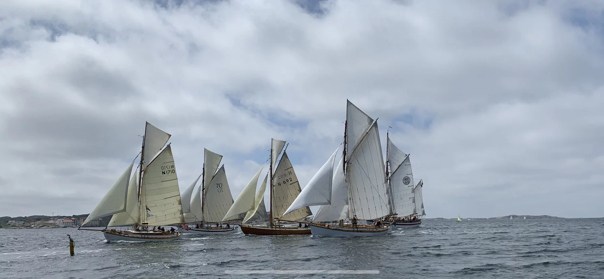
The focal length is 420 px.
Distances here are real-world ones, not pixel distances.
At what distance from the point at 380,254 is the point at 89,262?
24.2 metres

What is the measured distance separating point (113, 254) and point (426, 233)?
167ft

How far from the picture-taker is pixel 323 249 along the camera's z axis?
130 feet

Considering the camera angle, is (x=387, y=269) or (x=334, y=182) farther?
(x=334, y=182)

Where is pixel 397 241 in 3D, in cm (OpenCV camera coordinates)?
(1109, 1187, 4850)

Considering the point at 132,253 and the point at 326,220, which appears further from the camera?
the point at 326,220

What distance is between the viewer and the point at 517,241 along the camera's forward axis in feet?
166

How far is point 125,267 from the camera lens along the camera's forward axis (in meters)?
30.3

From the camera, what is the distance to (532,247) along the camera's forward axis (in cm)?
4172

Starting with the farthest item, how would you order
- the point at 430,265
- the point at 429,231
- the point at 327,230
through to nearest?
the point at 429,231 > the point at 327,230 > the point at 430,265

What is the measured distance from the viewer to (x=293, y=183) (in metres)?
67.9

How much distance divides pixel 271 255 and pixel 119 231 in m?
27.1

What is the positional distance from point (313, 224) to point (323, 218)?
5.01 feet

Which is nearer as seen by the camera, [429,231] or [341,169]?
[341,169]

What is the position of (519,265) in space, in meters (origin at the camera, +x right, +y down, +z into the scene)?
(15.01, 8.71, 28.84)

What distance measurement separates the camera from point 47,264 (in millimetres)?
34188

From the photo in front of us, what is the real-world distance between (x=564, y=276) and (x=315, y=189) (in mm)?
30106

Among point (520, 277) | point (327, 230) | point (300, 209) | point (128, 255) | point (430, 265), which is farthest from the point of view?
point (300, 209)

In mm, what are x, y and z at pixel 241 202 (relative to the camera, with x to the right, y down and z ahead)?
(-10167, 10507, 70250)

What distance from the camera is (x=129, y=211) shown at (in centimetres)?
5334

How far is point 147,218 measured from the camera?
54469 mm

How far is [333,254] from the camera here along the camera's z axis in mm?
35281

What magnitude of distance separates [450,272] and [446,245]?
1981cm
